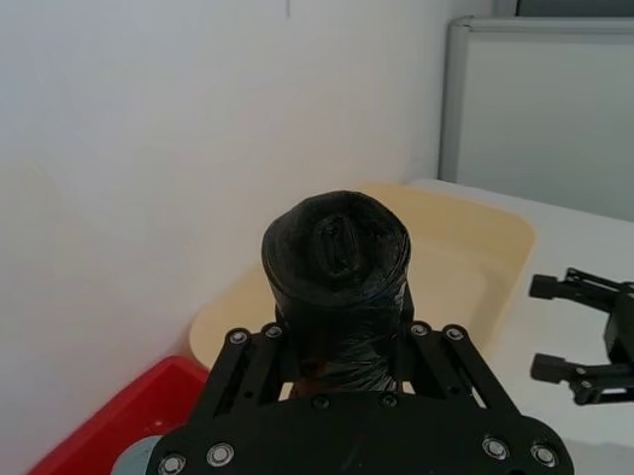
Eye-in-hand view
Depth of pixel x=445, y=443 from the viewer? Tell me briefly.

103 mm, roughly.

Does pixel x=138, y=400 or pixel x=21, y=350 sit farther from the camera? Answer in a sentence.

I'd go with pixel x=138, y=400.

Could you check if pixel x=312, y=327 is closer to the camera than 320 mm?

Yes.

What's the depth to pixel x=475, y=235? Answer in a sentence.

I'd say 626 mm.

Estimate the real-world distance between pixel x=177, y=441 and pixel x=445, y=443. Tell me briefly.

Looks like 60 mm.

Guess how far pixel x=177, y=441 is from the lens. Answer in a sentence.

Its depth is about 108 mm.

How far from the camera would you say pixel x=633, y=15 is? Tell me briefly.

Depth: 961 mm.

